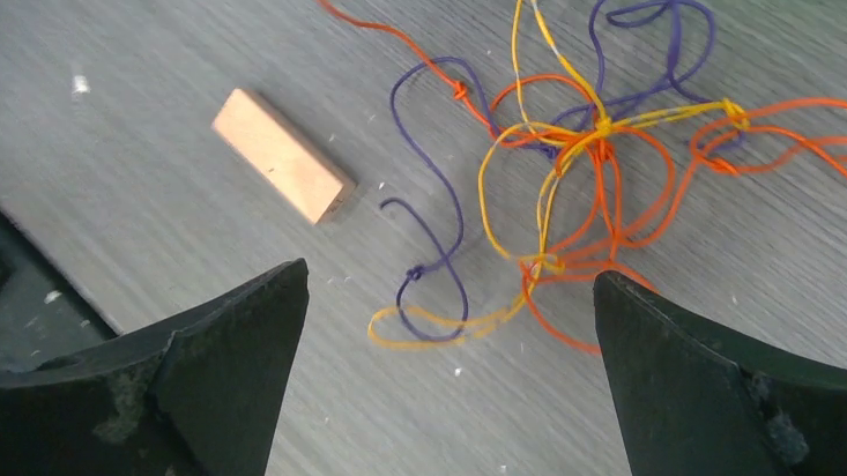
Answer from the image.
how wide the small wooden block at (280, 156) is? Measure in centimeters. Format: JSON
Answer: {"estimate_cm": 2.8}
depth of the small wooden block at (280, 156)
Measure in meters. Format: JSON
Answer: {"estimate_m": 0.237}
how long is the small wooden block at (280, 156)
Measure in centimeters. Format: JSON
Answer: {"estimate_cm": 7.8}
